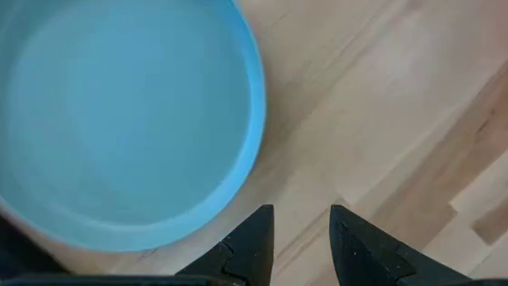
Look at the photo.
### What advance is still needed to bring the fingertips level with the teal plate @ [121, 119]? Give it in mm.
The teal plate @ [121, 119]: 93 mm.

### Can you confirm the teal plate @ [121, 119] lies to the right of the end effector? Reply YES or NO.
NO

